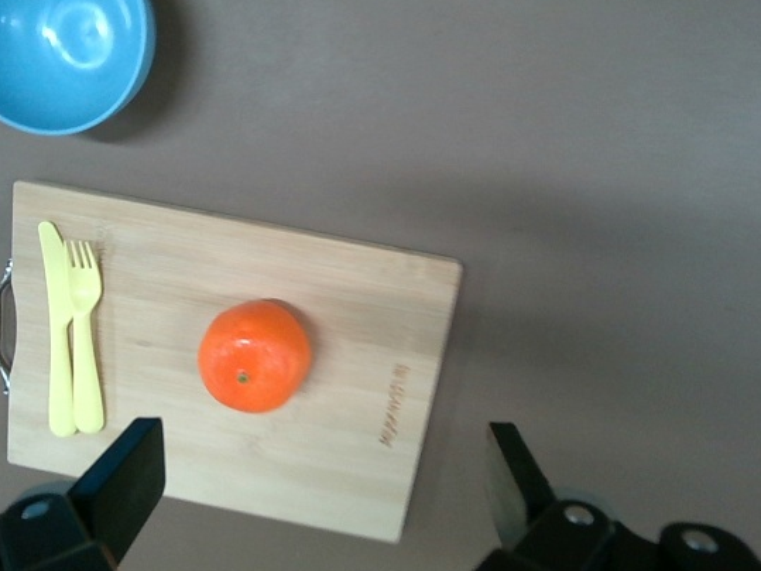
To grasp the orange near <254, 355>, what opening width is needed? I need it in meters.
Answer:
Approx. 0.075 meters
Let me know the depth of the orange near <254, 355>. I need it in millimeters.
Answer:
Approx. 354 millimeters
